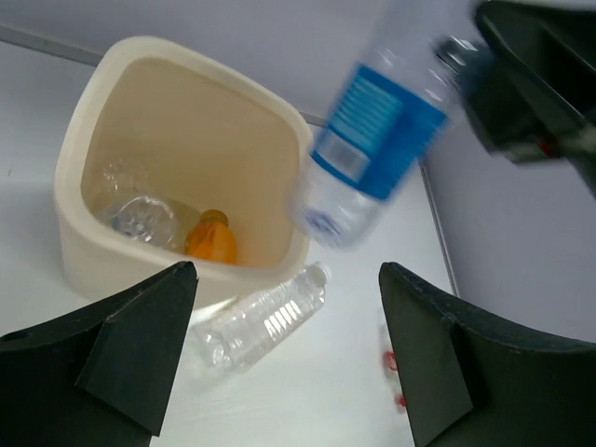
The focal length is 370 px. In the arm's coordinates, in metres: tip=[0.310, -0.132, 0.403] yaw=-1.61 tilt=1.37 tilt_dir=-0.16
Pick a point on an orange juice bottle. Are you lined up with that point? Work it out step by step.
Orange juice bottle: at (214, 239)
Spot straight below the gripper: (126, 357)
Error right in the picture ~ 0.063 m
Error up in the picture ~ 0.137 m
Picture right, in the arm's axes = (cos(yaw), sin(yaw)) = (cos(-1.61), sin(-1.61)) = (-0.039, -0.999)
Picture up, in the arm's axes = (-sin(yaw), cos(yaw)) = (0.999, -0.039)
Move = error right * picture right + error up * picture up = 0.063 * (-0.039, -0.999) + 0.137 * (0.999, -0.039) = (0.134, -0.068) m
Target = tip + move = (0.310, -0.132) + (0.134, -0.068) = (0.444, -0.200) m
Length of the move = sqrt(0.134**2 + (-0.068)**2) = 0.150 m
Lined up (within 0.02 m)? 0.150 >= 0.02, so no
